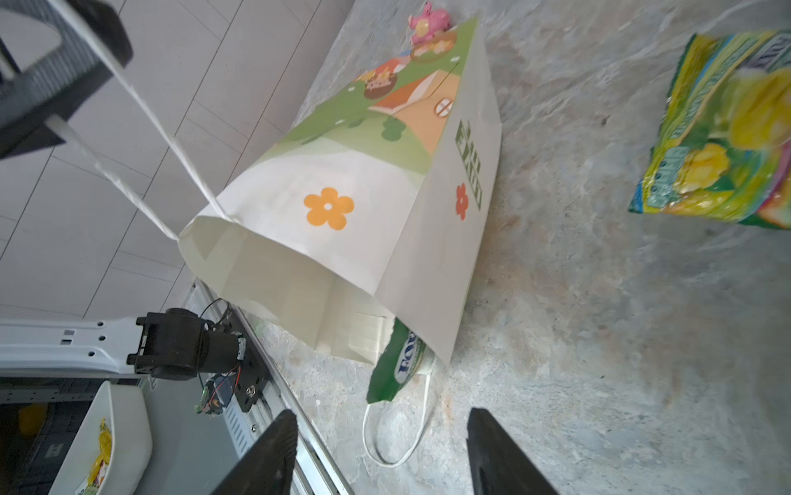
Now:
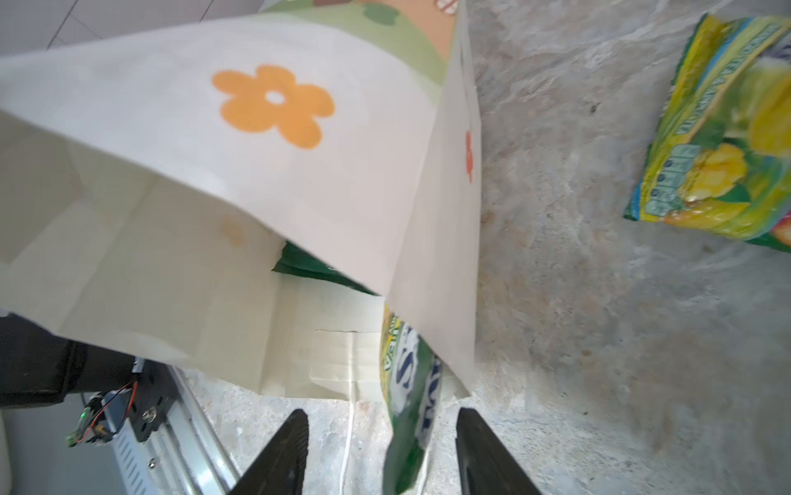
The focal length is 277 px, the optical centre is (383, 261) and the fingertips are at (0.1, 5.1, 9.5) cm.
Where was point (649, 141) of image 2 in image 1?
[653, 144]
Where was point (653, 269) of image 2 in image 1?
[660, 253]
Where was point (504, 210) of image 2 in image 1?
[527, 214]
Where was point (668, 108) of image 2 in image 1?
[666, 116]
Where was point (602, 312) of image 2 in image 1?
[616, 292]
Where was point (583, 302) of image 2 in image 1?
[599, 284]
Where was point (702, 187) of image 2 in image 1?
[692, 180]
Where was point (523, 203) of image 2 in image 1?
[544, 206]
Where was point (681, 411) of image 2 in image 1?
[688, 371]
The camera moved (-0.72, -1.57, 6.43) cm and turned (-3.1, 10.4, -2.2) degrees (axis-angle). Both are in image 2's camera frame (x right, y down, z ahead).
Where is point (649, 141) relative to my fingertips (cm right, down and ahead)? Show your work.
Match in image 1: (653, 144)
Lens distortion: small
With the camera's turn undone = (653, 144) rotated by (3.1, -10.4, 2.2) degrees = (577, 152)
Shift in x = 577 - 649 = -72 px
Pixels from centre = 577 - 383 = 194 px
Depth = (focal length * move right - pixels from centre * move ahead) / shift = (277 * (-0.72) - 194 * 6.43) / (-72) = (-199.44 - 1247.42) / (-72) = -1446.86 / (-72) = 20.1 cm
Right of the camera ~ 19.3 cm
Down from the camera ~ -8.1 cm
Offset = (right, down, depth) - fingertips = (19.3, -8.1, 20.1) - (0.1, 5.1, 9.5) = (19.2, -13.2, 10.6) cm
Between the fingers? no
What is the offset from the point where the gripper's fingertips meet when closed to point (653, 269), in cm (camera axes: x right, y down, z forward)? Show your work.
Match in image 1: (660, 253)
Lens distortion: small
With the camera's turn undone = (660, 253) rotated by (3.1, -10.4, 2.2) degrees = (575, 248)
Shift in x = 575 - 653 = -78 px
Pixels from centre = 575 - 383 = 192 px
Depth = (focal length * move right - pixels from centre * move ahead) / shift = (277 * (-0.72) - 192 * 6.43) / (-78) = (-199.44 - 1234.56) / (-78) = -1434 / (-78) = 18.4 cm
Right of the camera = (x - centre x) * depth / focal length = (653 - 383) * 18.4 / 277 = 17.9 cm
Down from the camera = (y - centre y) * depth / focal length = (269 - 261) * 18.4 / 277 = 0.5 cm
Offset = (right, down, depth) - fingertips = (17.9, 0.5, 18.4) - (0.1, 5.1, 9.5) = (17.8, -4.6, 8.9) cm
Between the fingers? no
